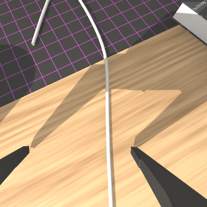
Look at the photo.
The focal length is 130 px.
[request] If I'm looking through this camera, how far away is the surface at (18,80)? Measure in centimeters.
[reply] around 12.3 centimeters
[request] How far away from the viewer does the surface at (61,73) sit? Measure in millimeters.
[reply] around 130 millimeters
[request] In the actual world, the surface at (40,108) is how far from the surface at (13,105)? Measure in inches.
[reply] around 1.1 inches
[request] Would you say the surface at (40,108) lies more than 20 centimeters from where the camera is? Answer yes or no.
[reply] no
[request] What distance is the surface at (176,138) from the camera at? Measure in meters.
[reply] around 0.124 meters
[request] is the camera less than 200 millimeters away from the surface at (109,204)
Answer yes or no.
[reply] yes
